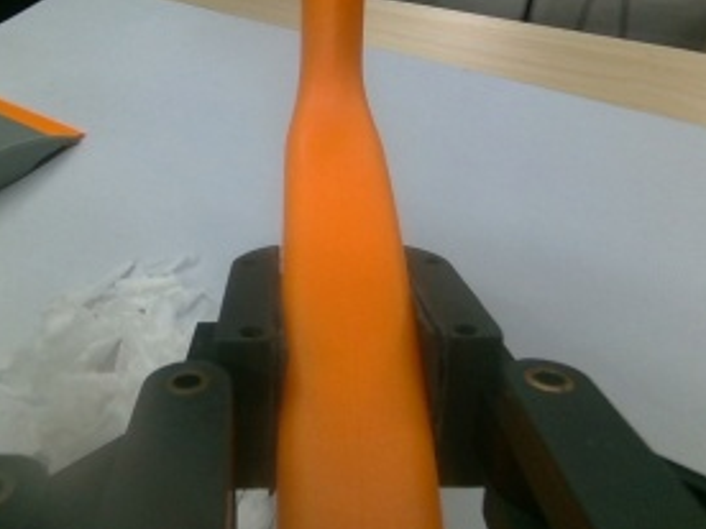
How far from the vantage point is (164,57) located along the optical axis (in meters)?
0.376

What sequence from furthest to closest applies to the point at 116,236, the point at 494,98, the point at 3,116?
1. the point at 3,116
2. the point at 494,98
3. the point at 116,236

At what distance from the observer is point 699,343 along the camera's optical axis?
0.666 ft

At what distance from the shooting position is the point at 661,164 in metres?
0.263

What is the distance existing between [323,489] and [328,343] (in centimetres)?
2.1

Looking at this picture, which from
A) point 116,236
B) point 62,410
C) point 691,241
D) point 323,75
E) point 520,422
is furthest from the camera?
point 116,236

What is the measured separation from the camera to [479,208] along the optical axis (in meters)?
0.253

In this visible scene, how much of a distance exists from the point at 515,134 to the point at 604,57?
0.407 ft

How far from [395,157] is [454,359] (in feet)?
0.701

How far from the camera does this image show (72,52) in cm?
39.7

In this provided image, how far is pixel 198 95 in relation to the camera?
0.338 metres

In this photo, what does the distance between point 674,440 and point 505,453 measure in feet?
0.447

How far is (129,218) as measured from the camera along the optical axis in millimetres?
268

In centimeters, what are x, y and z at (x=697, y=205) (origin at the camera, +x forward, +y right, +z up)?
(24.5, 14.0, 2.4)

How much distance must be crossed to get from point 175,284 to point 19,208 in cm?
11.9

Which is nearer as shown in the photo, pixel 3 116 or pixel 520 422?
pixel 520 422

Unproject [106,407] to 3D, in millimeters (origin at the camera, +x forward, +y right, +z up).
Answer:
(198, -92, -53)

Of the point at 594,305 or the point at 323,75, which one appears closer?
the point at 323,75

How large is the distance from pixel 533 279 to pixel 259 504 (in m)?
0.132

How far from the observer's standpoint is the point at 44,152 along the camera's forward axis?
0.300m

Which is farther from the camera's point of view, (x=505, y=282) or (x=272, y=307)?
(x=505, y=282)

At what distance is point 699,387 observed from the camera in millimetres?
192

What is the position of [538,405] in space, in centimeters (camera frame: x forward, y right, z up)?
(6.8, 2.1, -1.6)
